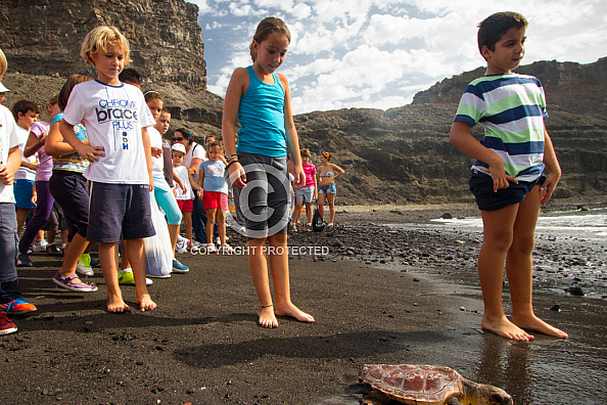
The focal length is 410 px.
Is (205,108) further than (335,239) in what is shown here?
Yes

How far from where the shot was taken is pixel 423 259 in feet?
22.6

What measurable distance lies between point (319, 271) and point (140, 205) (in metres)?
2.84

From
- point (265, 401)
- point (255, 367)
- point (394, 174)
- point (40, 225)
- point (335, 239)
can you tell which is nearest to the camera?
point (265, 401)

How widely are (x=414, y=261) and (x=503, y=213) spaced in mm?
3957

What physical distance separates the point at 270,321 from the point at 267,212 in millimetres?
745

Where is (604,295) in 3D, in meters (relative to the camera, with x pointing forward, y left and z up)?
(4.20, -2.82, -0.88)

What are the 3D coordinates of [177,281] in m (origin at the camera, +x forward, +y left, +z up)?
(4.06, 1.30, -0.81)

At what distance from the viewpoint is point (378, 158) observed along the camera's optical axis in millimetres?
42064

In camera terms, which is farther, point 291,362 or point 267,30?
point 267,30

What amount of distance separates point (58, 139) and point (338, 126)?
45239 mm

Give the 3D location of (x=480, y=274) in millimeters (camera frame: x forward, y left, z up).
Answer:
(2849, -1159, -481)

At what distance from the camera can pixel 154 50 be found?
69.1 metres

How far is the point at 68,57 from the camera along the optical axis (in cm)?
6025

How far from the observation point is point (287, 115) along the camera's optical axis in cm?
320

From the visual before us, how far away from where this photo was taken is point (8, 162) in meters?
2.41

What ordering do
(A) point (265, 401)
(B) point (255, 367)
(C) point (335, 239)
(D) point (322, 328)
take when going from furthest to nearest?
(C) point (335, 239) → (D) point (322, 328) → (B) point (255, 367) → (A) point (265, 401)

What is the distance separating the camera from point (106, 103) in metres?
2.88

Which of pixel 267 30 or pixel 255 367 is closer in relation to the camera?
pixel 255 367

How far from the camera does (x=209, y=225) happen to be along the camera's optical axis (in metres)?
7.43

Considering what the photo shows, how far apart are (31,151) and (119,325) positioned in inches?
102

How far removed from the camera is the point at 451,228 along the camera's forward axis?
1432cm

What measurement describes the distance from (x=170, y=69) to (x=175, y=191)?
70.5 m
